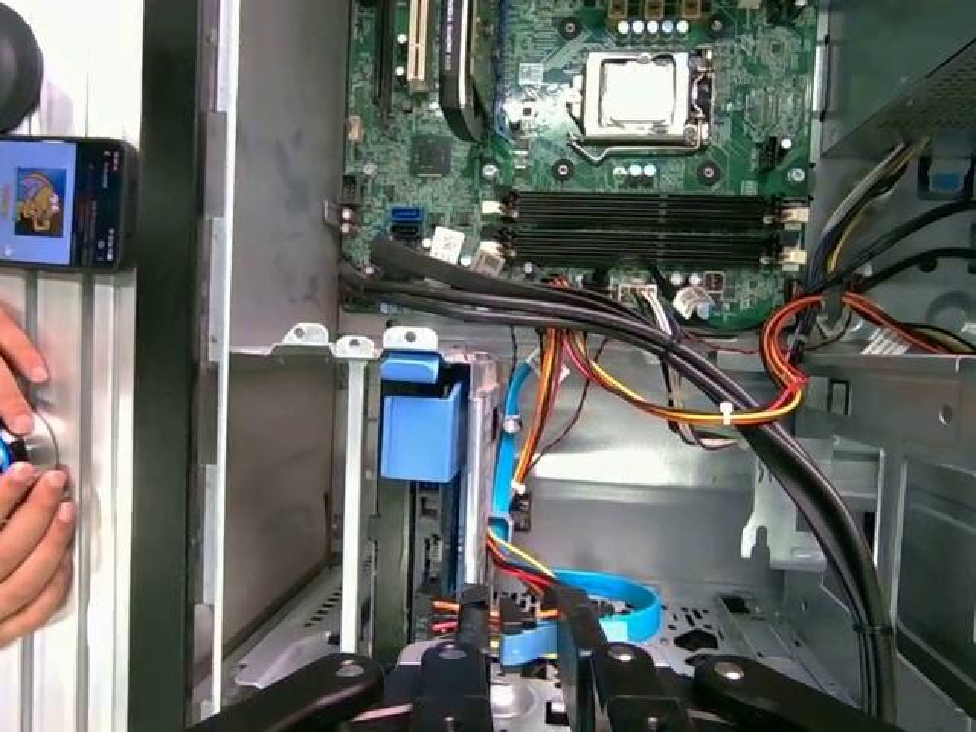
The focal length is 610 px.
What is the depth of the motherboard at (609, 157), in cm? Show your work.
True size ≈ 24.6 cm
Edge pixels: (346, 146), (809, 166)
Apparent size = √((809 - 346)² + (166 - 146)²) = 463 px
Depth = focal length · true size / apparent size = 610 · 24.6 / 463 = 32.4 cm
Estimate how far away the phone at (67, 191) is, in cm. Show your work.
True size ≈ 7.9 cm
Edge pixels: (66, 268), (69, 137)
Apparent size = √((69 - 66)² + (268 - 137)²) = 131 px
Depth = focal length · true size / apparent size = 610 · 7.9 / 131 = 36.8 cm
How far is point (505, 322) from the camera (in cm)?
25.9
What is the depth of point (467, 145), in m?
0.327
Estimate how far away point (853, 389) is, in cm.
25.3
